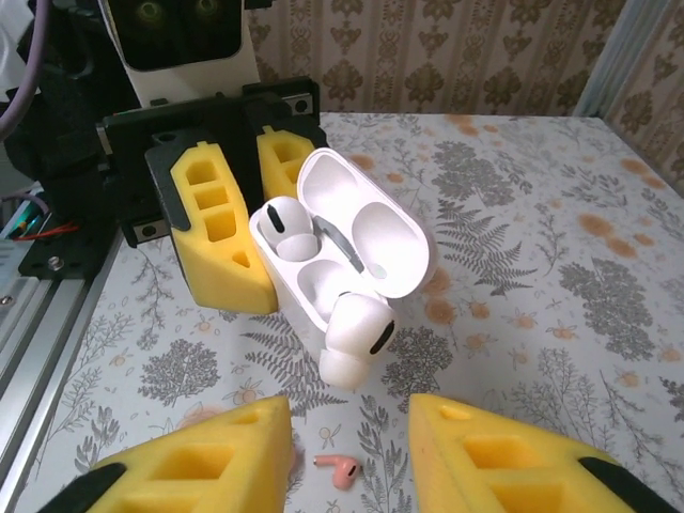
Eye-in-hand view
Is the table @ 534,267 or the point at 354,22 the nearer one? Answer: the table @ 534,267
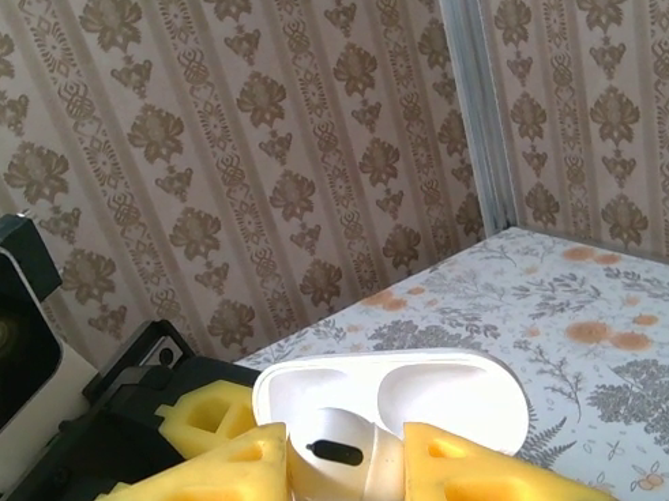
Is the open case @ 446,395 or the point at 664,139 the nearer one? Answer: the open case @ 446,395
